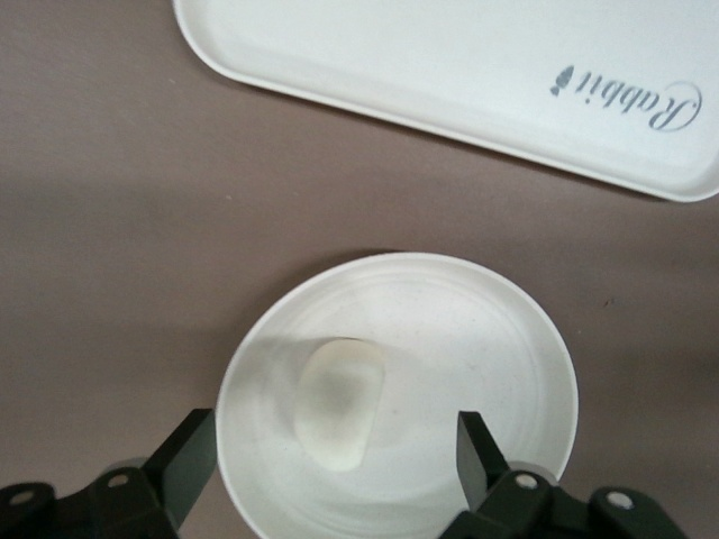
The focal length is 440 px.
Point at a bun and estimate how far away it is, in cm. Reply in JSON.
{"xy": [340, 403], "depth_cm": 23.9}
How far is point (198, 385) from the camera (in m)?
0.244
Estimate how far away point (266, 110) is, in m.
0.215
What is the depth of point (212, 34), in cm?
20.1
